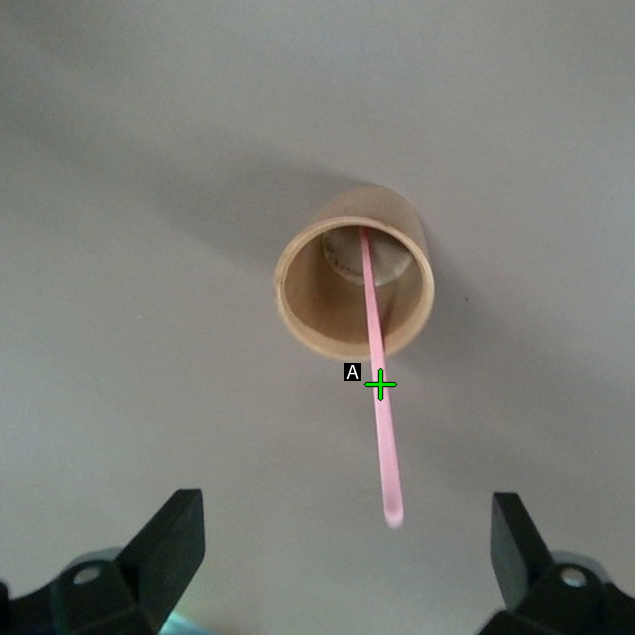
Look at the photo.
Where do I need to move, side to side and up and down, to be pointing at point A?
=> Right 0.8 cm, then up 1.6 cm
